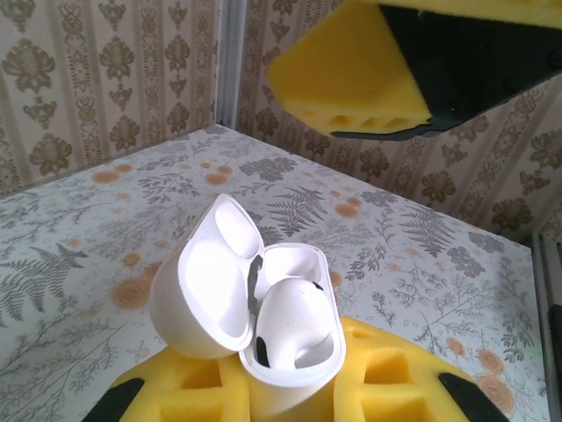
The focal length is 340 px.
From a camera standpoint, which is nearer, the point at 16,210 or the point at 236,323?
the point at 236,323

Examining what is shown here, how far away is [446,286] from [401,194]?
30.3 cm

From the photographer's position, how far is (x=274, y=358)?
64 mm

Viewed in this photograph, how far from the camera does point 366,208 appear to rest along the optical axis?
0.618 m

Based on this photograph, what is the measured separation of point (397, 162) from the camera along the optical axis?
2.360ft

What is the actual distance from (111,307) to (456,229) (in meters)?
0.556

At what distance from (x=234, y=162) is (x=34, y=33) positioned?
0.359 metres

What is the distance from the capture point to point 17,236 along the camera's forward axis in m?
0.423

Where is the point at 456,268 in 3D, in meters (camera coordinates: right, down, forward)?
(0.261, 0.086, 0.516)

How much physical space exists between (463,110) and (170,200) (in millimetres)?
477

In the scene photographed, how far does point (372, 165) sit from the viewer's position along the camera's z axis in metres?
0.751

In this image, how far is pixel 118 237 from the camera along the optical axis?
452mm

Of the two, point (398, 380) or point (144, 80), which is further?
point (144, 80)

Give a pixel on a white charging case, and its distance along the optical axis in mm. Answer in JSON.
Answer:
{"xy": [290, 360], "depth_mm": 65}

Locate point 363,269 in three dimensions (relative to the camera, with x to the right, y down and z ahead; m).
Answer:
(0.111, 0.081, 0.480)

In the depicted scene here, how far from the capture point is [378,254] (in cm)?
51.4

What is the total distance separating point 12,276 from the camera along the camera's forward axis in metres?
0.373

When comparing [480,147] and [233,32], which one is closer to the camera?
[480,147]
